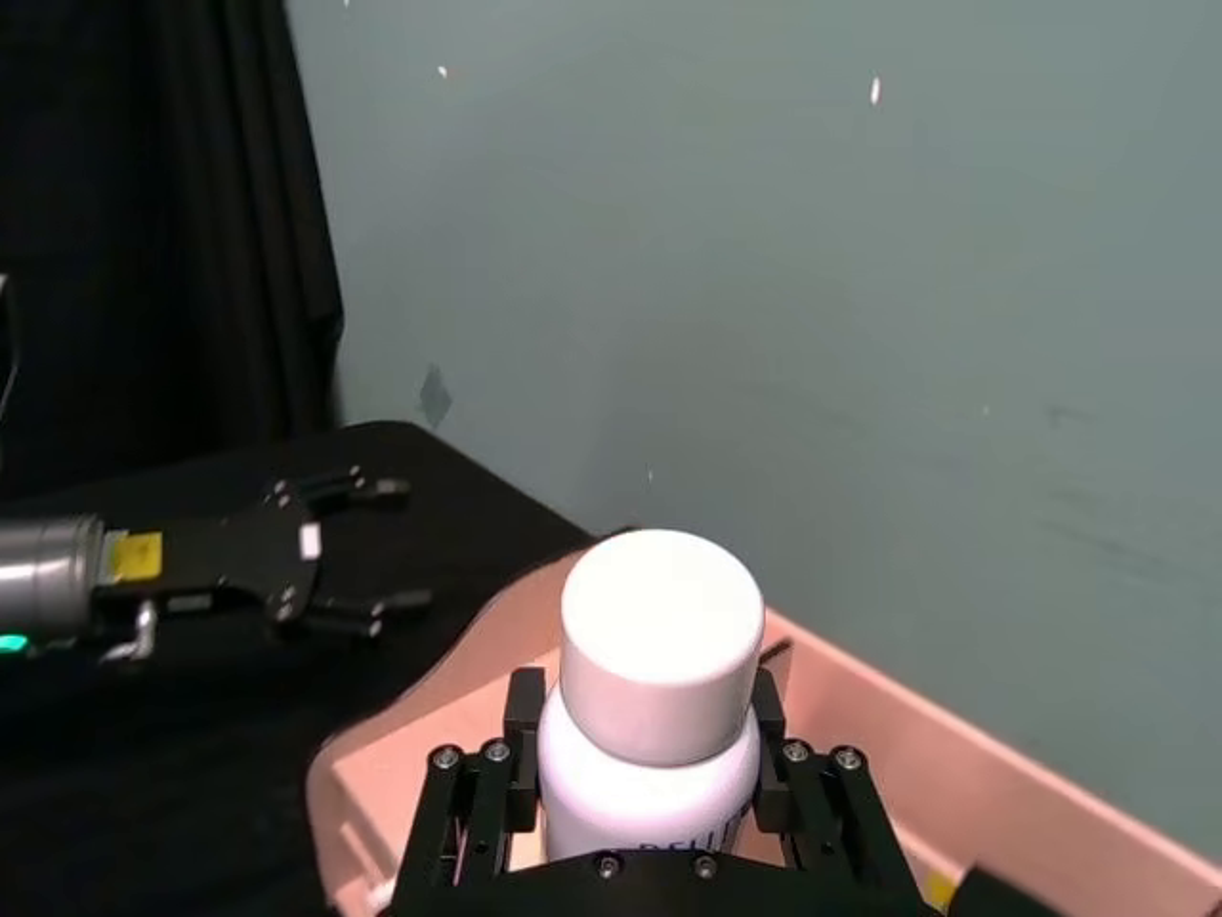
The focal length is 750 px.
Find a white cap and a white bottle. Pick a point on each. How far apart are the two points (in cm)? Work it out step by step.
White cap: pixel (659, 606), depth ≈ 12.6 cm
White bottle: pixel (646, 726), depth ≈ 11.8 cm
Gap across the image ≈ 1.8 cm
Depth gap = 12.6 − 11.8 = 0.8 cm
Total distance = √(gap across the image² + depth gap²) = √(1.8² + 0.8²) = 2.0 cm
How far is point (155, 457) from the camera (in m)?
0.984
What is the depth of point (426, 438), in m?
0.847
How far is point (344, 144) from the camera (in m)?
0.848
